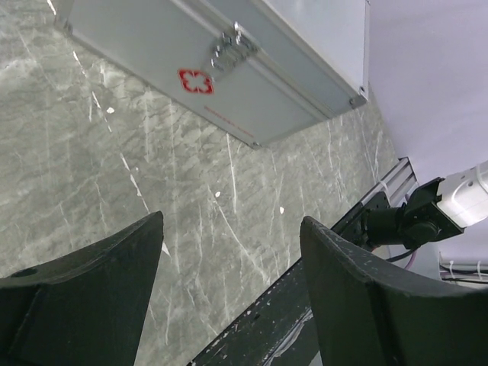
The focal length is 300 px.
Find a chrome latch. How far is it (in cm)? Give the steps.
Location: (234, 47)
Edge pixels: (216, 41), (236, 66)
Apparent span = sqrt((236 - 216)^2 + (66 - 41)^2) = 32 px
Real span ≈ 2.6 cm
Depth = focal length * real span / apparent span = 300 * 2.6 / 32 = 24.4 cm
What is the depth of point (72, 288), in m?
0.07
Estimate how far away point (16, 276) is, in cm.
7.3
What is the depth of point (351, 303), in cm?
7.8
